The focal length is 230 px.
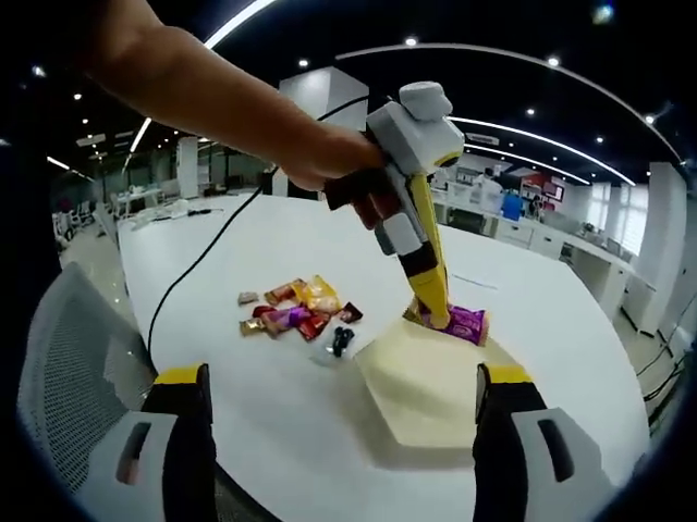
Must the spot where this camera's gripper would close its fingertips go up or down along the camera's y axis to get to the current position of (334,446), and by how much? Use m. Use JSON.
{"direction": "down", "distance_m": 0.111}

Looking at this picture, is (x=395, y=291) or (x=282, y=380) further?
(x=395, y=291)

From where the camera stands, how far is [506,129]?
3.531m

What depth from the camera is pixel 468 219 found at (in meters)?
2.946

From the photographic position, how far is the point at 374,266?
1.800ft

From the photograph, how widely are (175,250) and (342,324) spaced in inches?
23.02

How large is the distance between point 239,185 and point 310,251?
5.629 m

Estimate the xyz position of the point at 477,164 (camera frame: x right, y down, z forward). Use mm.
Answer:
(3868, -2942, 5410)

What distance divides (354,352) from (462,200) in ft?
7.727

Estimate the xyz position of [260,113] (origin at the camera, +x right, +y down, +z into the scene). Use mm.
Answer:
(-64, -117, 140)

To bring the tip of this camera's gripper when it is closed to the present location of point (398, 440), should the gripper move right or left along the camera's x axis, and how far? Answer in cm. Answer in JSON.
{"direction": "right", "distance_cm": 3.2}

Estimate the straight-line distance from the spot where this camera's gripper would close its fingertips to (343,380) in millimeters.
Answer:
140

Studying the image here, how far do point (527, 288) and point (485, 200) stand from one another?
201.7 centimetres

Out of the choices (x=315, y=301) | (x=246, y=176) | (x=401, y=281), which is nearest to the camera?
(x=315, y=301)

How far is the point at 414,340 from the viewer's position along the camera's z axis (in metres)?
0.304

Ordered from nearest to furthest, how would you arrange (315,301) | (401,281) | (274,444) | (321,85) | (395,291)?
(274,444)
(315,301)
(395,291)
(401,281)
(321,85)

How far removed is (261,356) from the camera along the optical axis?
0.265 m

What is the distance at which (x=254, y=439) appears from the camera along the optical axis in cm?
15.8

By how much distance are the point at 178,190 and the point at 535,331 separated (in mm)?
6510

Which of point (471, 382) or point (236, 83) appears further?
point (471, 382)

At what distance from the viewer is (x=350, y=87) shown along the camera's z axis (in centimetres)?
266.4

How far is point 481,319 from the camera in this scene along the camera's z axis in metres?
0.187

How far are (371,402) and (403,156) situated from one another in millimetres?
239

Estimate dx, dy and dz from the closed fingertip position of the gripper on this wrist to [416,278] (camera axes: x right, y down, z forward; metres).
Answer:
(0.047, -0.045, 0.052)

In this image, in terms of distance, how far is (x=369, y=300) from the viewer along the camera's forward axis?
1.339 ft

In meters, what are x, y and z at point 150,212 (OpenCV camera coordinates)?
(-1.223, -0.337, 1.042)

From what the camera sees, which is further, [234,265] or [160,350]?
[234,265]
